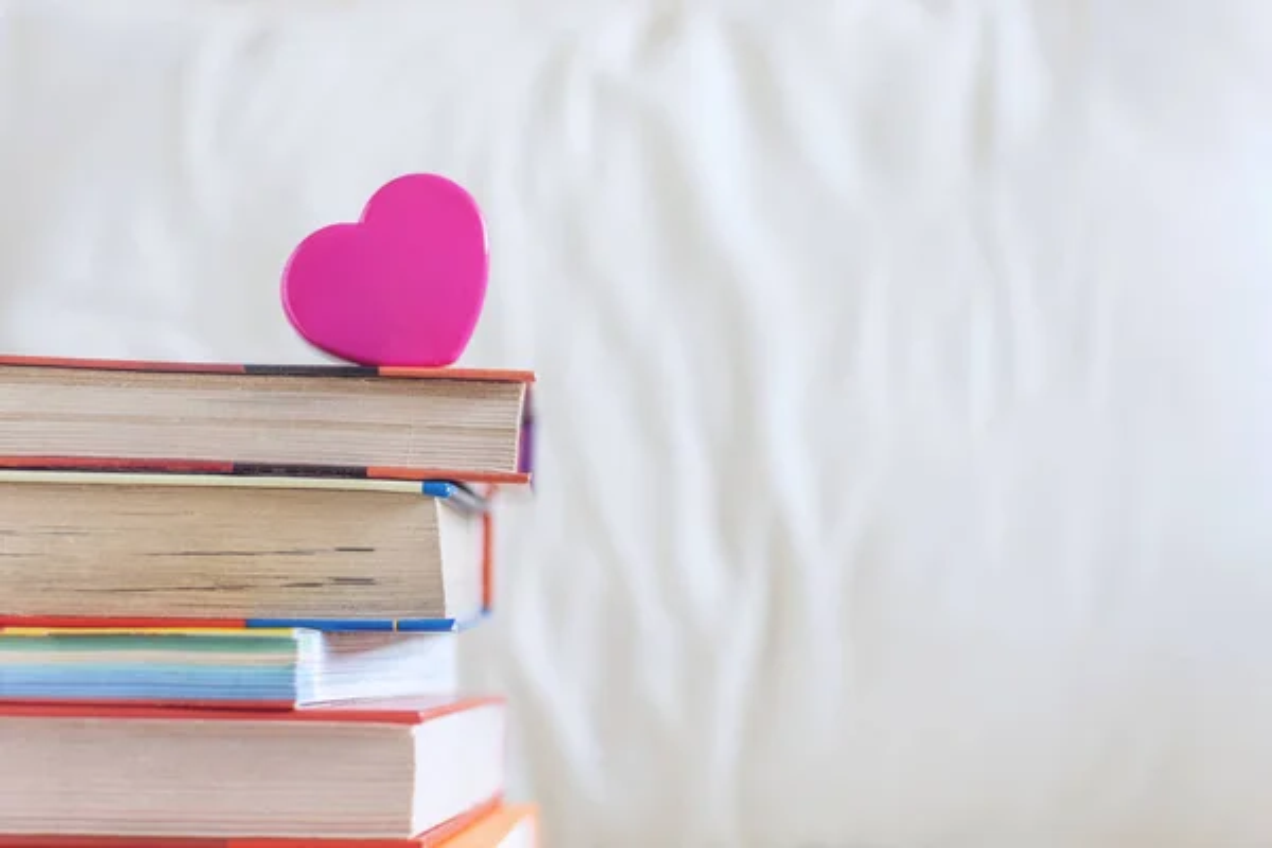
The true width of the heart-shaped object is 0.06 metres.
